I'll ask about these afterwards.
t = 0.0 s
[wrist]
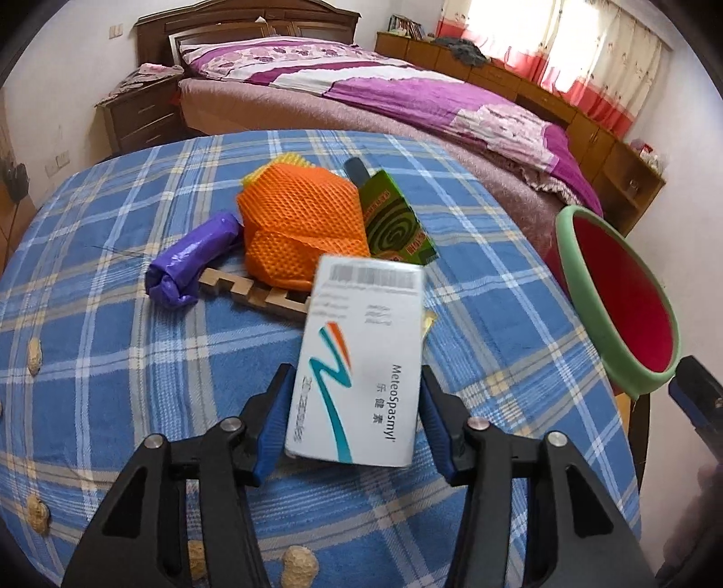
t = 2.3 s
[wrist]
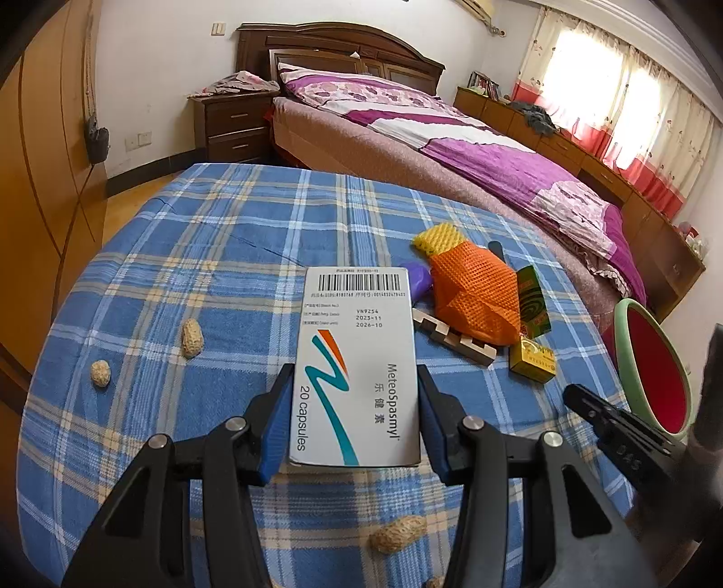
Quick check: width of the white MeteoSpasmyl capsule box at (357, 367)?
0.048 m
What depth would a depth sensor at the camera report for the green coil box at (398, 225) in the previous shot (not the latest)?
0.170 m
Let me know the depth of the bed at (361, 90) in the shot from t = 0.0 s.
0.696 m
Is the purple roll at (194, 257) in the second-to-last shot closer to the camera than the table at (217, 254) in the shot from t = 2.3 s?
yes
